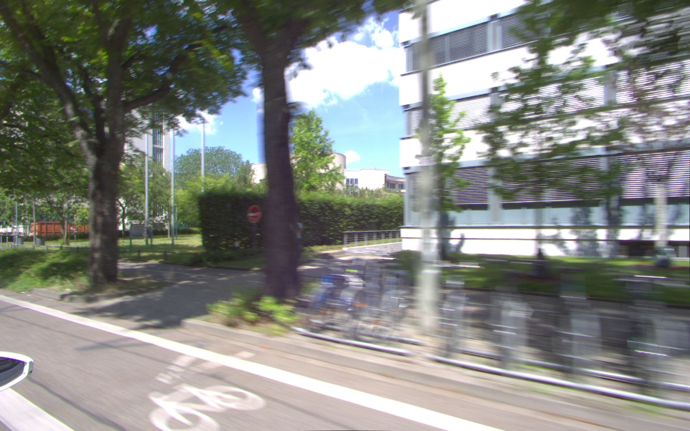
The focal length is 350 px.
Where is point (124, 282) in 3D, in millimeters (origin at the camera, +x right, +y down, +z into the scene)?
(-5742, 1515, 9192)

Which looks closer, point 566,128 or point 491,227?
point 566,128

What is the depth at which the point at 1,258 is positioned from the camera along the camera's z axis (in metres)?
11.7

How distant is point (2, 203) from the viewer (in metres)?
36.4

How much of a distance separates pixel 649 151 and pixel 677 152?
605mm

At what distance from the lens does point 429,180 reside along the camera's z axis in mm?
4777

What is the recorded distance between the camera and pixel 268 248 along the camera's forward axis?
232 inches

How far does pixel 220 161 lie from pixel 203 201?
46.0 meters

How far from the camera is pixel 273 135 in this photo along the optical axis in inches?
225

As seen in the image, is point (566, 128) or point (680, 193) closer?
point (566, 128)

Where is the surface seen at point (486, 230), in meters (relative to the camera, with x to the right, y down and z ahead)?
(6.23, 0.34, 15.57)

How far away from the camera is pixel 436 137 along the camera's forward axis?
4760 millimetres

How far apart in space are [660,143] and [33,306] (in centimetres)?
1617

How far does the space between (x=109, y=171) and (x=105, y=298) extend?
10.2 ft

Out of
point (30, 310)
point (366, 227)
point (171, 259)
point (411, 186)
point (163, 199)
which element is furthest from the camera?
point (163, 199)

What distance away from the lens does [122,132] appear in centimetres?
919

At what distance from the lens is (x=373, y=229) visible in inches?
1003

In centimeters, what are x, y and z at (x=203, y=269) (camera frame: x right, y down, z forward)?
(-504, 163, 1250)

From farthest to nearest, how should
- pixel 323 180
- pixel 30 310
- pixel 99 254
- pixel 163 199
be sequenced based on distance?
pixel 163 199
pixel 323 180
pixel 99 254
pixel 30 310

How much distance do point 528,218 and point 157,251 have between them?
722 inches

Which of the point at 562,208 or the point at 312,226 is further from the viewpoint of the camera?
the point at 312,226

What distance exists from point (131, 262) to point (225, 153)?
149ft

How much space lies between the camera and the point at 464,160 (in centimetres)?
1606
